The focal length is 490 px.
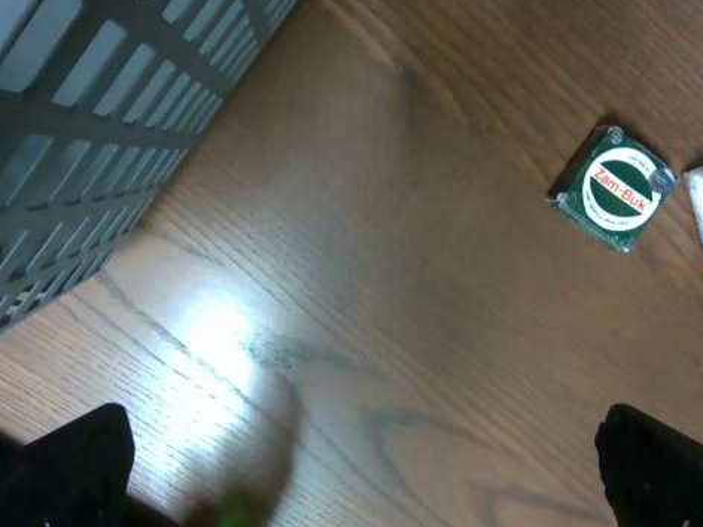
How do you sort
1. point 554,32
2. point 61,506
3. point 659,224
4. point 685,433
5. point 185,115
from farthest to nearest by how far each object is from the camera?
point 685,433 > point 659,224 > point 554,32 > point 185,115 > point 61,506

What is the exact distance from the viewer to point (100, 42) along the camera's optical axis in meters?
0.131

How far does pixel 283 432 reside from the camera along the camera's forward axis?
368 mm

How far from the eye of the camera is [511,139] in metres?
0.339

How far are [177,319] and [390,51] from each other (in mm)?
241

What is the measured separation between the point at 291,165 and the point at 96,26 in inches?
8.54

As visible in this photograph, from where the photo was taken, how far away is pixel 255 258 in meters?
0.348

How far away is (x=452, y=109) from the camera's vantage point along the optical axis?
33.5cm

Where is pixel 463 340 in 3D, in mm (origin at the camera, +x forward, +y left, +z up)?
(360, -84, -57)

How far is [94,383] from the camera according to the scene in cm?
35.9

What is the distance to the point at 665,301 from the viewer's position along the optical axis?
1.178ft

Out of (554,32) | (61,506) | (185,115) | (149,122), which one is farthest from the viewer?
(554,32)

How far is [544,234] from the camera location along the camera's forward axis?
1.147ft

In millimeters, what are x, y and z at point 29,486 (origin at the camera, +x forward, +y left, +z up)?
(73, 48, -33)

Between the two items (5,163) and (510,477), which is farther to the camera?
(510,477)

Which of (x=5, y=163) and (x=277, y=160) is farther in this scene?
(x=277, y=160)

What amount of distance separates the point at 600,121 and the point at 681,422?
0.802ft

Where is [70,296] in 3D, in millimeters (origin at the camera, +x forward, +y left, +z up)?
(349, 201, -24)

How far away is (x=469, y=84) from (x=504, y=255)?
0.405 feet

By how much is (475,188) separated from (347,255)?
0.338 ft

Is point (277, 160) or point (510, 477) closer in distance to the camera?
point (277, 160)

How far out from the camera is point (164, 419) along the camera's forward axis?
364 mm

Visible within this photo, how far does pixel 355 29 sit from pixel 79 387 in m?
0.325
